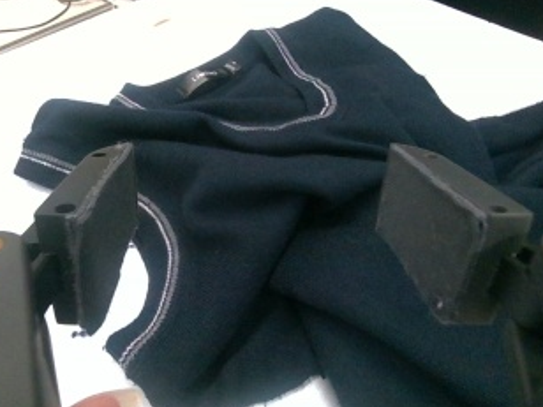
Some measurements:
Operator: Is the point at column 390, row 184 more distant from the camera than 9 in?
1) Yes 2) No
Robot: 2) No
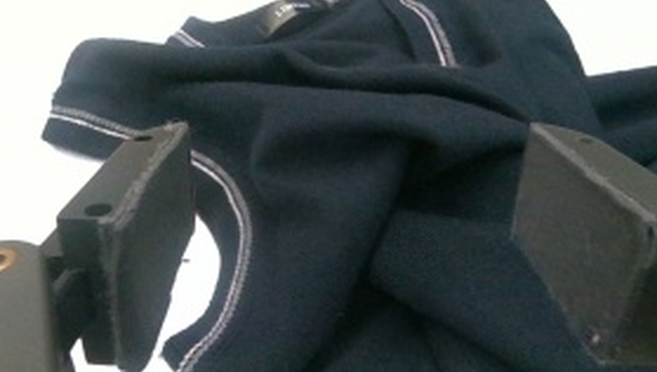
Operator: Is the point at column 48, row 319 more distant from the camera than 1.3 in?
1) Yes 2) No
Robot: 1) Yes
